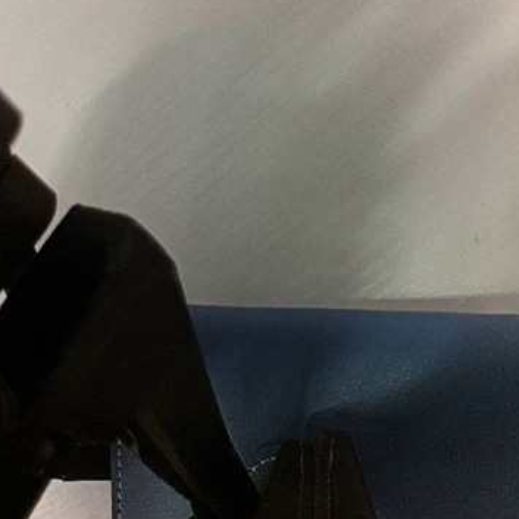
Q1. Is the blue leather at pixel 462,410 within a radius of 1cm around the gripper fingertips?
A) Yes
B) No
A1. B

